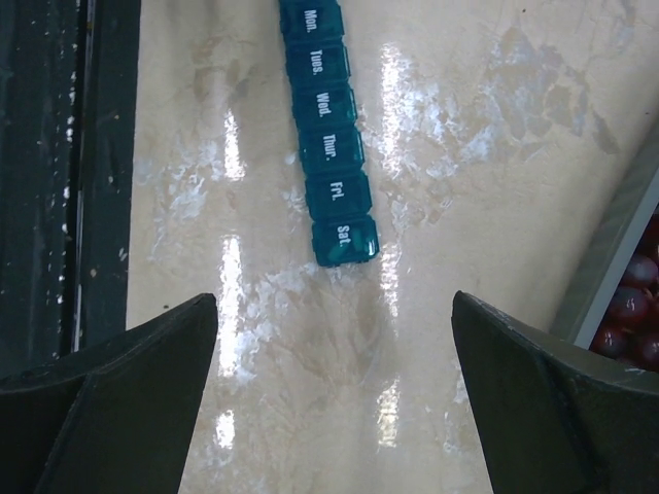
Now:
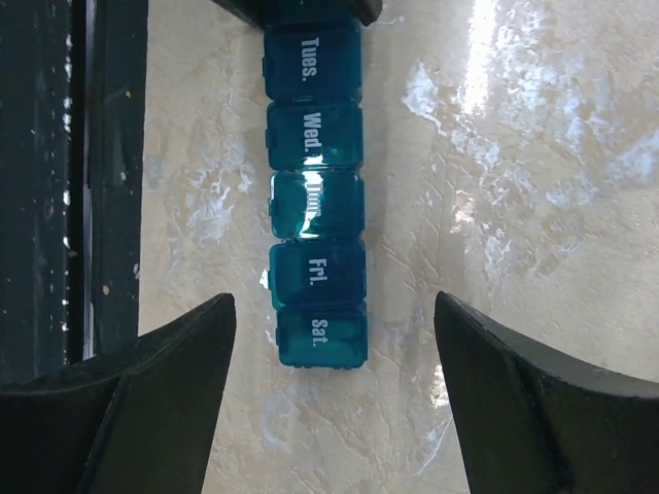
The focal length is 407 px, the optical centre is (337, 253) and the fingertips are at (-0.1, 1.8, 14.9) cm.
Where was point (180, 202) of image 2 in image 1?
[164, 191]
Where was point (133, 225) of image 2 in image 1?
[119, 217]
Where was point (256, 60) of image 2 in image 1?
[223, 88]
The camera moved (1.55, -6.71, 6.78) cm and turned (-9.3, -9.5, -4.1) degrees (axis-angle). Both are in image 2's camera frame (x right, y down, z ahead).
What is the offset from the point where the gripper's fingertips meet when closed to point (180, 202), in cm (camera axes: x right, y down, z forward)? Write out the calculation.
Same point in image 1: (164, 191)
Lens distortion: small
With the camera's turn undone = (164, 191) rotated by (9.3, 9.5, 4.1) degrees = (241, 116)
Shift in y = 116 − 202 = -86 px
Pixels from centre = 116 − 253 = -137 px
Depth = (focal length × move down − pixels from centre × move ahead) ÷ shift = (407 × (-6.71) − (-137) × 6.78) ÷ (-86) = (-2730.97 − (-928.86)) ÷ (-86) = -1802.11 ÷ (-86) = 21.0 cm
Right of the camera = (x − centre x) × depth ÷ focal length = (180 − 337) × 21.0 ÷ 407 = -8.1 cm
Down from the camera = (y − centre y) × depth ÷ focal length = (202 − 253) × 21.0 ÷ 407 = -2.6 cm
Offset = (right, down, depth) − fingertips = (-8.1, -2.6, 21.0) − (-0.1, 1.8, 14.9) = (-8.0, -4.4, 6.1) cm
Would the fingertips close on that exact spot? no
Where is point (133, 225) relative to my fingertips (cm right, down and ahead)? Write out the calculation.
Same point in image 1: (119, 217)
Lens distortion: small
With the camera's turn undone = (119, 217) rotated by (9.3, 9.5, 4.1) degrees = (200, 141)
Shift in y = 141 − 225 = -84 px
Pixels from centre = 141 − 253 = -112 px
Depth = (focal length × move down − pixels from centre × move ahead) ÷ shift = (407 × (-6.71) − (-112) × 6.78) ÷ (-84) = (-2730.97 − (-759.36)) ÷ (-84) = -1971.61 ÷ (-84) = 23.5 cm
Right of the camera = (x − centre x) × depth ÷ focal length = (133 − 337) × 23.5 ÷ 407 = -11.8 cm
Down from the camera = (y − centre y) × depth ÷ focal length = (225 − 253) × 23.5 ÷ 407 = -1.6 cm
Offset = (right, down, depth) − fingertips = (-11.8, -1.6, 23.5) − (-0.1, 1.8, 14.9) = (-11.7, -3.4, 8.6) cm
Would the fingertips close on that exact spot? no
